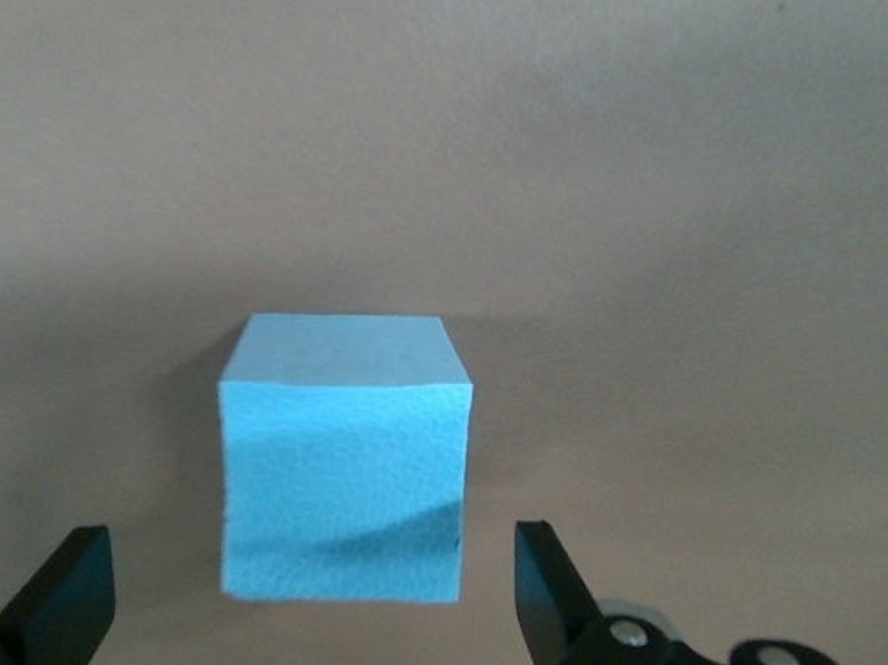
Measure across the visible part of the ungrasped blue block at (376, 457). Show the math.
Actual size ≈ 5.4 cm
Endpoints: (221, 456), (465, 459)
Size in the image = √((465 - 221)² + (459 - 456)²) = 244 px
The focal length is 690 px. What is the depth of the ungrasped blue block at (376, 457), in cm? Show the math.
Distance = focal length × actual size / size in the image = 690 × 5.4 / 244 = 15.3 cm
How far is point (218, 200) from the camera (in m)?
0.205
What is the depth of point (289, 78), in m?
0.198
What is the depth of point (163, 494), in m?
0.221
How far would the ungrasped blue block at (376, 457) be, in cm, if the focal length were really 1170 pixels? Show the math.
Distance = focal length × actual size / size in the image = 1170 × 5.4 / 244 = 25.9 cm
